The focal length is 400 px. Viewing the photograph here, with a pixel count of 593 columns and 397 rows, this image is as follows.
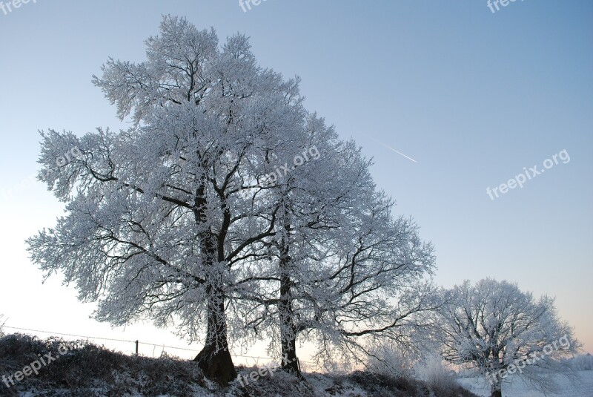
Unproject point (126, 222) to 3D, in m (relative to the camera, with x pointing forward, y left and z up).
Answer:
(11.55, 4.94, -0.69)

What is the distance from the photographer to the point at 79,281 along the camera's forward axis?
11.6 m

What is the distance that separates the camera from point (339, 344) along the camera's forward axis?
13930 millimetres

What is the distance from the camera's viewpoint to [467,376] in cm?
3191

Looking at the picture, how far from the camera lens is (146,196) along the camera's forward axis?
38.1 feet

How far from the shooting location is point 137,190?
1321 centimetres

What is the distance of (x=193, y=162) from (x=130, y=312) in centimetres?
521

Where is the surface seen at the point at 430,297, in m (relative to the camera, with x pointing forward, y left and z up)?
(16.27, -5.48, -4.06)

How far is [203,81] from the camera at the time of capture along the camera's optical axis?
15477 mm

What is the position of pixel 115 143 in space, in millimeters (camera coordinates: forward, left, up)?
(13203, 6020, 1822)

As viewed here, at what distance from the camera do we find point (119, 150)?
1310cm

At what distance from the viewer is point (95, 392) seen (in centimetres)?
931

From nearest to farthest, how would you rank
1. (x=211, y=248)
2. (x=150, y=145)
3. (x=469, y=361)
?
(x=150, y=145) < (x=211, y=248) < (x=469, y=361)

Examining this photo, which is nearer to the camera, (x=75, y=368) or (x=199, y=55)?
(x=75, y=368)

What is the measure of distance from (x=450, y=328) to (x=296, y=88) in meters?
24.8

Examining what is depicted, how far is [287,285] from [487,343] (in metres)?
22.5

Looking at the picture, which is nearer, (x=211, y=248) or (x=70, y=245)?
(x=70, y=245)

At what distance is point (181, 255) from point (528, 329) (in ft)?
95.8

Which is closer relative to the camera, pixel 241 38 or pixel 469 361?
pixel 241 38

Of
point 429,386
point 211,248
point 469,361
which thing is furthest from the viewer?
point 469,361

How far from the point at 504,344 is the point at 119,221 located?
2955 centimetres

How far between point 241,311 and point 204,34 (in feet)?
34.2

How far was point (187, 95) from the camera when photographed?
15.7 metres
